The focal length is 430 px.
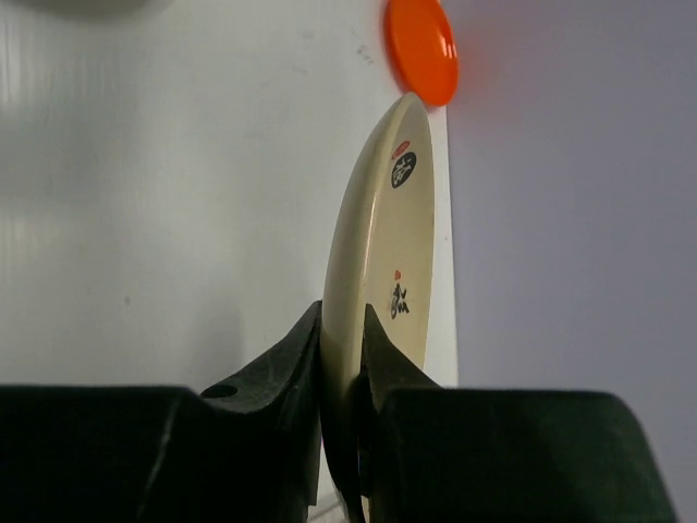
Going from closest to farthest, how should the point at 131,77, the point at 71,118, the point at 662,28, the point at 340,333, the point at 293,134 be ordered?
1. the point at 340,333
2. the point at 71,118
3. the point at 131,77
4. the point at 293,134
5. the point at 662,28

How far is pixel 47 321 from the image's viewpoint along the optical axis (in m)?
0.228

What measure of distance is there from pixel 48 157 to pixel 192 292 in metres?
0.114

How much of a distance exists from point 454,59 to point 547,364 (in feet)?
1.332

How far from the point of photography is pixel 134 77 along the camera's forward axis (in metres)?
0.270

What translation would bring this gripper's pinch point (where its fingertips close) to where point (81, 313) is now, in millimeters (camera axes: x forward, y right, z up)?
(92, -152, -12)

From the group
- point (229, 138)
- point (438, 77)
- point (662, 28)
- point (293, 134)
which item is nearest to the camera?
point (229, 138)

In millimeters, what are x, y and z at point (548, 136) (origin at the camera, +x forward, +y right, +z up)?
(497, 223, 143)

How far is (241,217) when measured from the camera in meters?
0.325

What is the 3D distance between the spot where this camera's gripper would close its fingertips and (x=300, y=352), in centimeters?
5.2

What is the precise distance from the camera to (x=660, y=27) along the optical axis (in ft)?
1.403

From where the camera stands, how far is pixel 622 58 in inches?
17.67

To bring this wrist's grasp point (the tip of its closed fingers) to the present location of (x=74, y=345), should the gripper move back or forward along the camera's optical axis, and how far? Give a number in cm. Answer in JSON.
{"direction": "forward", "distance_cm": 8.8}

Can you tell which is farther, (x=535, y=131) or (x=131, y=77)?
(x=535, y=131)

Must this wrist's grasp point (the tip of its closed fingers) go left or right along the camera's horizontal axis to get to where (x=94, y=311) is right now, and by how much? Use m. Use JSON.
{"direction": "left", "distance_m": 0.147}

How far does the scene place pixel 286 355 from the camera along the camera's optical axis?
96 millimetres

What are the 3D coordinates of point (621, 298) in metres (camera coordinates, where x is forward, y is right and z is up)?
(0.444, 0.276, -0.041)

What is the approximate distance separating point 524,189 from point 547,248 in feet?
0.254

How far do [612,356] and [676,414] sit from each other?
0.239ft

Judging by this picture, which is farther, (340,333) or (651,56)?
(651,56)

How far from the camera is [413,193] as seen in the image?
197 mm

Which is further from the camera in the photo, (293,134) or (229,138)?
(293,134)

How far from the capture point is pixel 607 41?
0.459m

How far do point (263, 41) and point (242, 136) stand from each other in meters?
0.087

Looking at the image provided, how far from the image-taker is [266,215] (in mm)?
343

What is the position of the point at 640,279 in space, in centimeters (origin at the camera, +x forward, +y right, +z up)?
(43.3, 28.9, -2.1)

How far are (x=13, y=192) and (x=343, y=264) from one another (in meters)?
0.217
